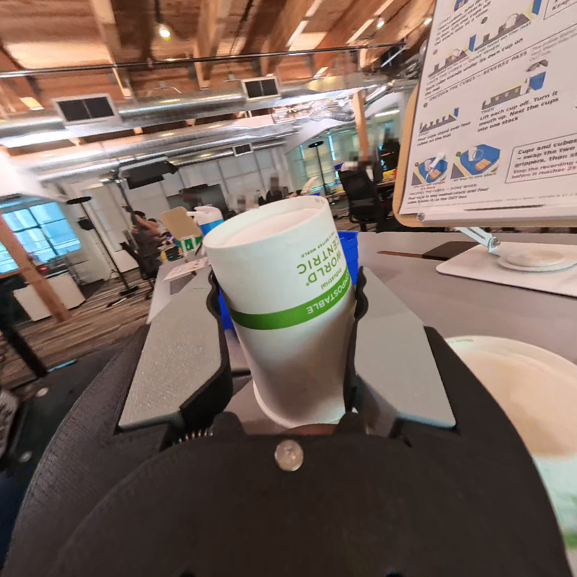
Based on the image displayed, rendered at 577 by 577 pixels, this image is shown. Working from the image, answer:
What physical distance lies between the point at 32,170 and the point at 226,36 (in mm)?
4321

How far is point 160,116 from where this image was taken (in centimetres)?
386.8

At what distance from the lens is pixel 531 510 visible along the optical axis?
4.6 centimetres

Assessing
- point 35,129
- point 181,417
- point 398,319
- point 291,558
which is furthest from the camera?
point 35,129

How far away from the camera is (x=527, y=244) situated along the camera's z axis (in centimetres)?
43.7

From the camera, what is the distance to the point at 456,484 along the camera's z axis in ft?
0.151

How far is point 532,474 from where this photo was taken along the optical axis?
5.1 centimetres

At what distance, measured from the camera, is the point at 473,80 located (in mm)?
322

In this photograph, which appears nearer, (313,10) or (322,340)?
(322,340)

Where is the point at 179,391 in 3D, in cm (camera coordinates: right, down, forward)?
(-3.0, 2.8, 6.6)

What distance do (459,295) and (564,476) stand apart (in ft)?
1.100

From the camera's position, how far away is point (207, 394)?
0.067 metres

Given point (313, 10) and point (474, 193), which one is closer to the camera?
point (474, 193)

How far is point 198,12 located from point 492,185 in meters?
4.768

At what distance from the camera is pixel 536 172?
0.888ft

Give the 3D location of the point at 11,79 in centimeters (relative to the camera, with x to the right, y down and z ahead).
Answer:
(-352.8, -266.4, 308.1)

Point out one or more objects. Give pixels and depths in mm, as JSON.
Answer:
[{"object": "instruction board", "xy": [499, 109], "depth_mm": 299}]

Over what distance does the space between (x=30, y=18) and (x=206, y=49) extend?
190.8 centimetres
